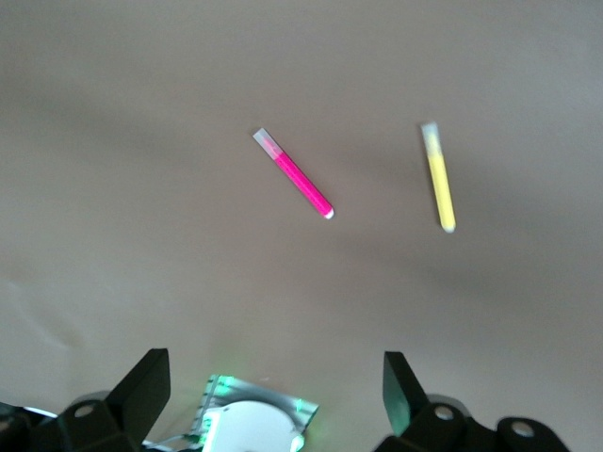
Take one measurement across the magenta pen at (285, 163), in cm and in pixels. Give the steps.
True span ~ 13.3 cm
Edges: (257, 131), (332, 217)
Apparent span = sqrt((332 - 257)**2 + (217 - 131)**2) = 114 px
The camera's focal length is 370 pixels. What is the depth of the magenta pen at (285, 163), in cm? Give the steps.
Distance = focal length * true span / apparent span = 370 * 13.3 / 114 = 43.2 cm
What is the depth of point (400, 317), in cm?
51.9
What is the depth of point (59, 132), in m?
0.437
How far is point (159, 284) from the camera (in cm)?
53.4
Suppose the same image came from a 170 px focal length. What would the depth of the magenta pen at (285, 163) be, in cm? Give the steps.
Distance = focal length * true span / apparent span = 170 * 13.3 / 114 = 19.8 cm
